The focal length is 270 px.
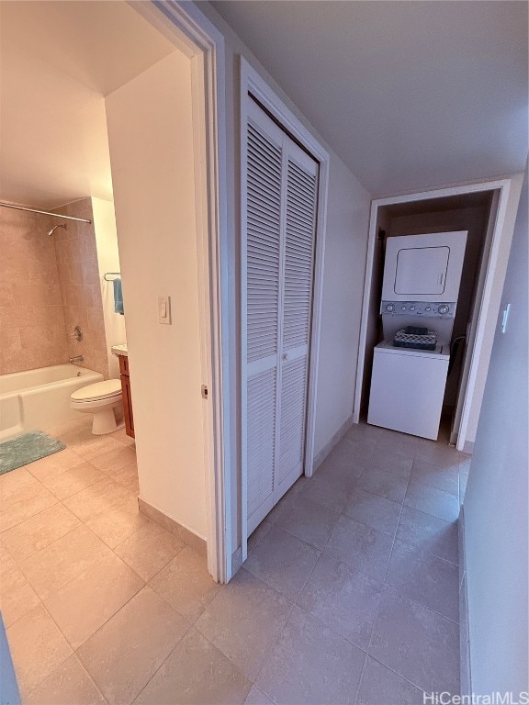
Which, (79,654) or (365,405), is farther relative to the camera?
(365,405)

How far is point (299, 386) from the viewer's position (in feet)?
5.93

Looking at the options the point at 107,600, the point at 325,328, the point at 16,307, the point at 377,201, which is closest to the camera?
the point at 107,600

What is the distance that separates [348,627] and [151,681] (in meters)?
0.76

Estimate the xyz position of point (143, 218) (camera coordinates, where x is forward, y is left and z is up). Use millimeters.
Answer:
(1219, 536, 597)

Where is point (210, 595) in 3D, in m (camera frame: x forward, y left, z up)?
(1.24, 0.24, -1.09)

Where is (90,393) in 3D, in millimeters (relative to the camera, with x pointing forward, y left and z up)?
(2473, 1568, -368)

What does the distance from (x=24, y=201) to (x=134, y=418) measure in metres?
2.74

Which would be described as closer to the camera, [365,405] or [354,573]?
[354,573]

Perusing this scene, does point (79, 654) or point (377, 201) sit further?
point (377, 201)

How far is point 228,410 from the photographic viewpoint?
1.15m

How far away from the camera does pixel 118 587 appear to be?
126 centimetres

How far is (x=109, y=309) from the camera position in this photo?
2.88 metres

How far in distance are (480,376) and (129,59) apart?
2.92 m

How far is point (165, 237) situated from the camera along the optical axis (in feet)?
3.81

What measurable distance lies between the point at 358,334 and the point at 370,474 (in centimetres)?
127

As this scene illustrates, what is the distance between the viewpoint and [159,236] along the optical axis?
1182 mm

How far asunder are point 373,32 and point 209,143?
0.67m

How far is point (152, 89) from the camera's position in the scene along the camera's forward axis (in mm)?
1083

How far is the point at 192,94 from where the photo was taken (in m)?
0.94

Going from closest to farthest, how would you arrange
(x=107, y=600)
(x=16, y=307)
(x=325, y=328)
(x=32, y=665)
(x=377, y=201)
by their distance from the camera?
(x=32, y=665) → (x=107, y=600) → (x=325, y=328) → (x=377, y=201) → (x=16, y=307)

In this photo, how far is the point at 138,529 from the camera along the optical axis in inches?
62.1

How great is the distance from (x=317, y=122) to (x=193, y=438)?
5.65ft
